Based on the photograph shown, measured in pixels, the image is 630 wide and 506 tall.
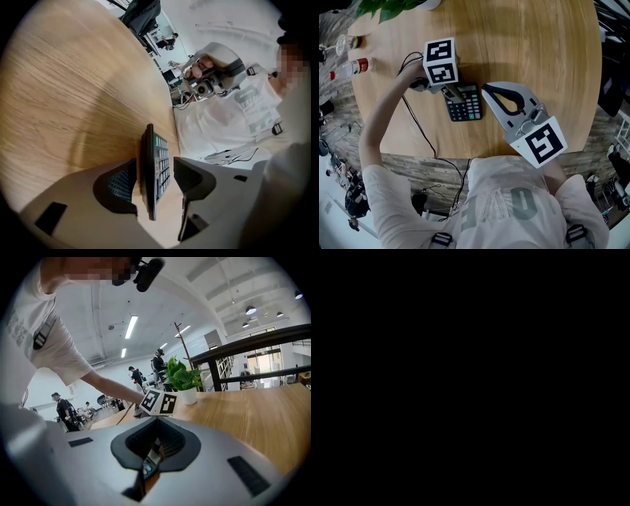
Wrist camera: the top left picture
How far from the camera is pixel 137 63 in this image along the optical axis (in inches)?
8.29

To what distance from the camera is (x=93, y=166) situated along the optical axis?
7.2cm

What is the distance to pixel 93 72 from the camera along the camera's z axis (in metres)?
0.08
